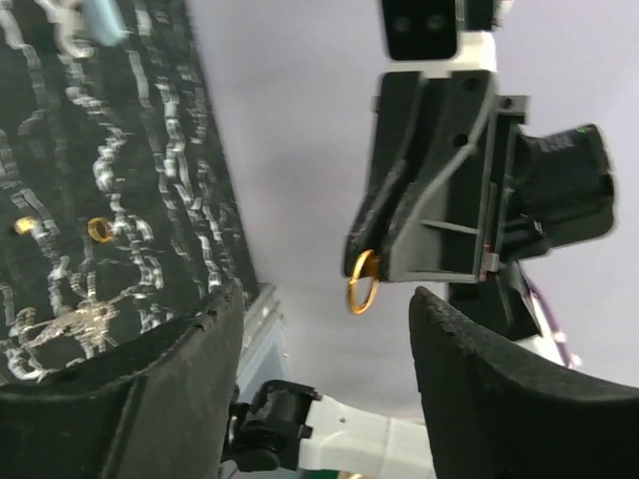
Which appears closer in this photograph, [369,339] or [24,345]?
[24,345]

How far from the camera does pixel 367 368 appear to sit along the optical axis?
806mm

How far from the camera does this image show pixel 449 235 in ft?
0.692

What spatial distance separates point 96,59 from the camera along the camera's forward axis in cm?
44.0

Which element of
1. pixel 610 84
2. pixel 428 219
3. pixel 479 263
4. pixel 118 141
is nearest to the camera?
pixel 428 219

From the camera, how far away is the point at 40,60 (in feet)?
1.248

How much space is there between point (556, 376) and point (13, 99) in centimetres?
41.5

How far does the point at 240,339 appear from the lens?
0.473 ft

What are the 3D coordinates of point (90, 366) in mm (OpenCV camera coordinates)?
(-41, 23, 82)

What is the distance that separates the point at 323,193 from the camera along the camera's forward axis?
0.692 metres

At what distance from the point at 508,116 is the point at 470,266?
77 millimetres

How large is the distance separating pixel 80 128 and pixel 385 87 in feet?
1.030

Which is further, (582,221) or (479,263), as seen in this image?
(582,221)

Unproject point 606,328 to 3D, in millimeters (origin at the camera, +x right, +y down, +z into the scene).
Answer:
(428, 132, 658)

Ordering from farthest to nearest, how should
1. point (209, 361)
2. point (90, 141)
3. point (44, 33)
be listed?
point (90, 141)
point (44, 33)
point (209, 361)

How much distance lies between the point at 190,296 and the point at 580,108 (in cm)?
53.8

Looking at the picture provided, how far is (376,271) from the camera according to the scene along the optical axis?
0.527 feet

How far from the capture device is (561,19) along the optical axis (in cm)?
53.1

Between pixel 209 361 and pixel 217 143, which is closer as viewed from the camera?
pixel 209 361

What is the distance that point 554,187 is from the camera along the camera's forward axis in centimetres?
27.0

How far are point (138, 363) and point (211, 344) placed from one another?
28 mm

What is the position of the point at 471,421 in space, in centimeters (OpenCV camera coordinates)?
(2.7, 3.3, 8.1)

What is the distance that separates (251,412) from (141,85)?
37.7 centimetres
